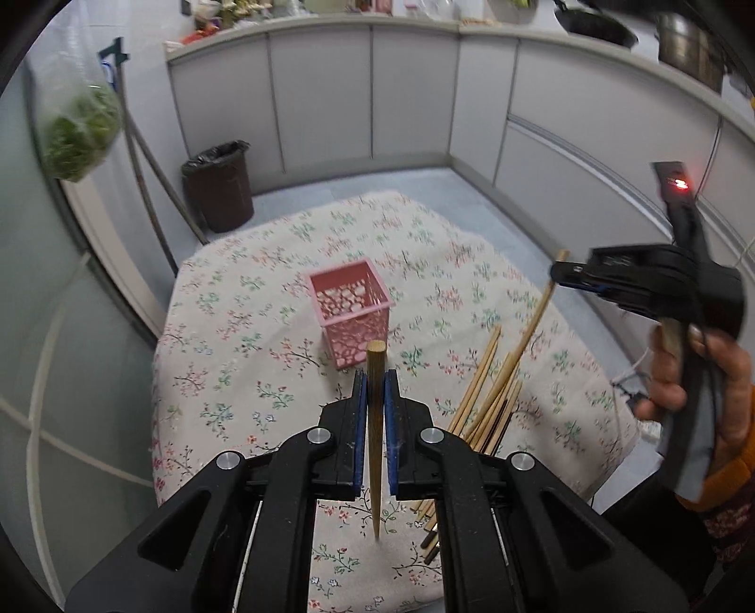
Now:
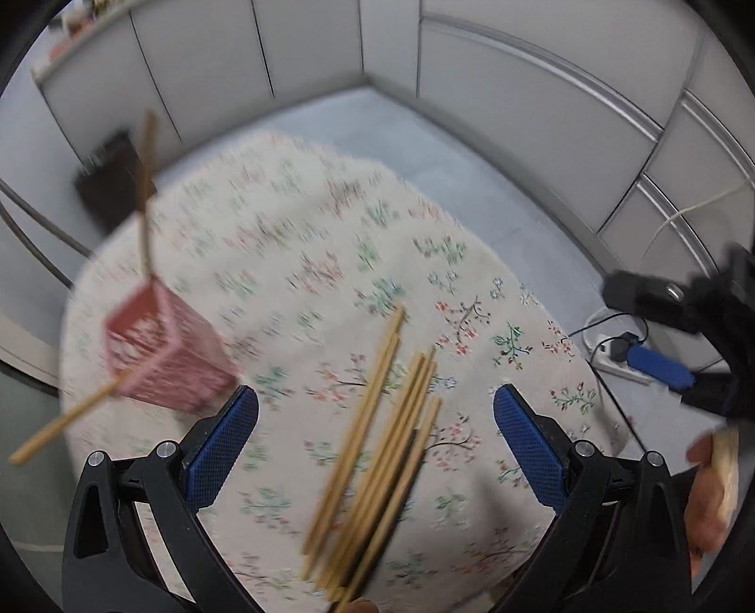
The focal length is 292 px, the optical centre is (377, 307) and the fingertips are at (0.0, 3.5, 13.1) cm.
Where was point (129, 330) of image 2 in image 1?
[335, 288]
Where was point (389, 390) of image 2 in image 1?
[491, 373]
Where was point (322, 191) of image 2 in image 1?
[447, 247]
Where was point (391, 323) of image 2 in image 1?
[493, 336]
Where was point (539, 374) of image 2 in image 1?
[578, 381]
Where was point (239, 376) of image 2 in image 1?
[387, 351]
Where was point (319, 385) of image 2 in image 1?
[448, 364]
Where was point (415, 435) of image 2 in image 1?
[506, 403]
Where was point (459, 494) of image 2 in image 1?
[531, 445]
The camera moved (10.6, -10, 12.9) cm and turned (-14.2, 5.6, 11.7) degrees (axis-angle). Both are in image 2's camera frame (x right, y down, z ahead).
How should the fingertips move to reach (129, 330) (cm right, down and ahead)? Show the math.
In image 1: (335, 288)
Lens distortion: too large to triangulate
Estimated depth ≈ 18.2 cm
Right of the camera ≈ -21.5 cm
Down from the camera ≈ 1.9 cm
Offset = (right, down, depth) - fingertips = (-21.5, 1.9, 18.2) - (0.0, 3.5, 13.1) = (-21.5, -1.6, 5.1) cm
Between the fingers? no
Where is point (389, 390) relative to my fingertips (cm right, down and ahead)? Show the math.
In image 1: (491, 373)
Lens distortion: small
With the camera's turn undone = (491, 373) rotated by (14.2, -5.6, -11.7) degrees = (461, 279)
Parallax in y = 279 - 390 = -111 px
Pixels from centre = 279 - 307 = -28 px
Depth = (focal length × move down - pixels from centre × move ahead) / parallax = (292 × (-10) - (-28) × 12.9) / (-111) = (-2920 - (-361.2)) / (-111) = -2558.8 / (-111) = 23.1 cm
Right of the camera = (x - centre x) × depth / focal length = (389 - 377) × 23.1 / 292 = 0.9 cm
Down from the camera = (y - centre y) × depth / focal length = (390 - 307) × 23.1 / 292 = 6.6 cm
Offset = (right, down, depth) - fingertips = (0.9, 6.6, 23.1) - (0.0, 3.5, 13.1) = (0.9, 3.1, 10.0) cm
Between the fingers? no
